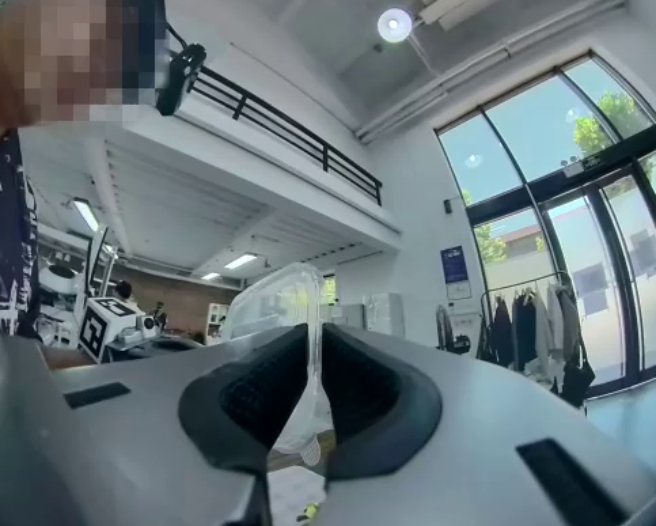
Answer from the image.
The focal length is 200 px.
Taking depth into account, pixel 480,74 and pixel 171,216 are 6.03 meters apart.
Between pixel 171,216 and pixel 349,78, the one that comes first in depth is pixel 171,216.
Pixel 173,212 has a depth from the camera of 2.65 meters.
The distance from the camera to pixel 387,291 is 3.37 meters.
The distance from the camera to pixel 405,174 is 3.45 meters.
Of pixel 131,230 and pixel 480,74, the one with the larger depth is pixel 131,230.
